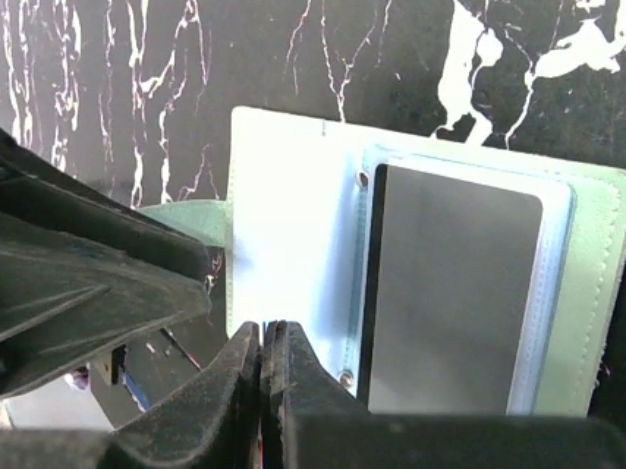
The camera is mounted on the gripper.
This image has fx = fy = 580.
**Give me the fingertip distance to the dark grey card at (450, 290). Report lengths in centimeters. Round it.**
5

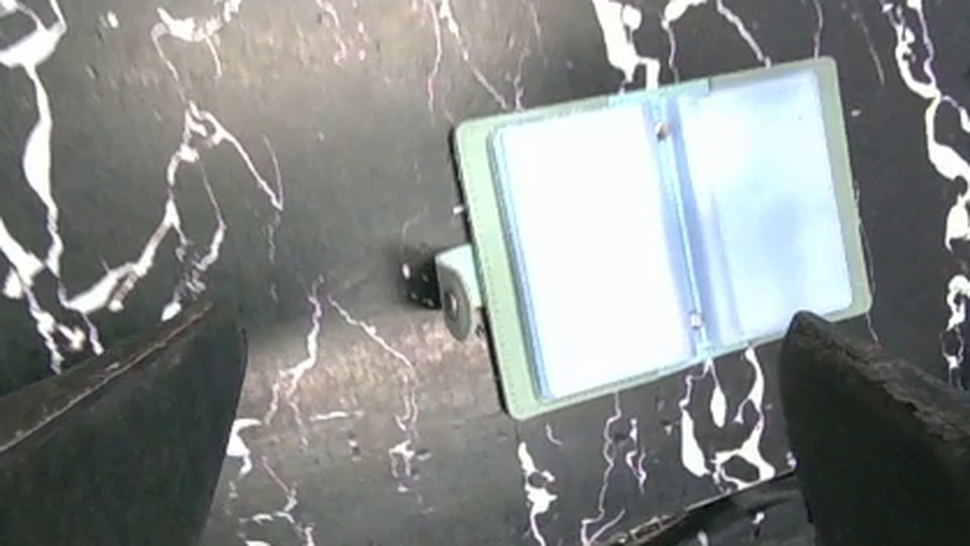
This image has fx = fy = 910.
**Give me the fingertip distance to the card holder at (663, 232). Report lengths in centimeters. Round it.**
19

